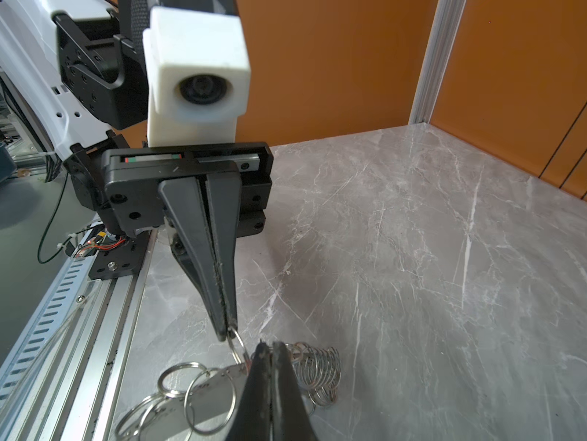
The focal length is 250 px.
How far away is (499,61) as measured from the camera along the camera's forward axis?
56.4 cm

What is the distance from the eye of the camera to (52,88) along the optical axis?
0.261 meters

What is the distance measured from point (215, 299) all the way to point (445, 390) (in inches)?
9.55

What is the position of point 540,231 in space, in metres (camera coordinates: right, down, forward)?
(0.362, 0.015, 0.403)

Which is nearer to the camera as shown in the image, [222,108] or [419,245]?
[222,108]

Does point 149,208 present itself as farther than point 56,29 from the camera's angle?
No

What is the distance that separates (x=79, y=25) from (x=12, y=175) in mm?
659

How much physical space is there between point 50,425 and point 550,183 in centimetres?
82.7

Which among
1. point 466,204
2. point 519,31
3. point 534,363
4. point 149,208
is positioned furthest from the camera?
point 519,31

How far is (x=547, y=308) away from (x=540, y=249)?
0.101m

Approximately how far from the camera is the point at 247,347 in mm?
270

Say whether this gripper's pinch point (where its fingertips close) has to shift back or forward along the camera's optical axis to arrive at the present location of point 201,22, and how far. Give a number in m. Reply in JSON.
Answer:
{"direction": "back", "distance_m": 0.019}

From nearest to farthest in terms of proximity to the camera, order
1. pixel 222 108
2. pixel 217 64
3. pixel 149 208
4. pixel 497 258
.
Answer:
1. pixel 217 64
2. pixel 222 108
3. pixel 149 208
4. pixel 497 258

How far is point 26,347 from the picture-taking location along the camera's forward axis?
264 millimetres

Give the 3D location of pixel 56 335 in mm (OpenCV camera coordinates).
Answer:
(-283, 128, 273)

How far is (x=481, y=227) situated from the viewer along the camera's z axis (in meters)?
0.410

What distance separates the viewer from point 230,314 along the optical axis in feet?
0.396

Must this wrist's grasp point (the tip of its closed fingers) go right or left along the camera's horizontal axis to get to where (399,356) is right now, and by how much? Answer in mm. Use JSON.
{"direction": "right", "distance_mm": 116}

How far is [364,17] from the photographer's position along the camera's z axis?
1.934 ft

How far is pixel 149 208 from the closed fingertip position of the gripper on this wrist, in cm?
10.5

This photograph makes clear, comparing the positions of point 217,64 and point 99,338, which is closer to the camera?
point 217,64

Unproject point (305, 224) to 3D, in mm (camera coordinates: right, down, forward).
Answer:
(18, 5, 419)

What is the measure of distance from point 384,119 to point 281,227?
1.776 feet

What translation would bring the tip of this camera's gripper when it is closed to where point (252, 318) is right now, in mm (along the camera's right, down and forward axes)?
(-40, 61, 198)

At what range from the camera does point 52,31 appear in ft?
0.590

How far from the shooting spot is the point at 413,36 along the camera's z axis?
2.136 ft

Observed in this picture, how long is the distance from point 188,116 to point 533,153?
2.270 feet
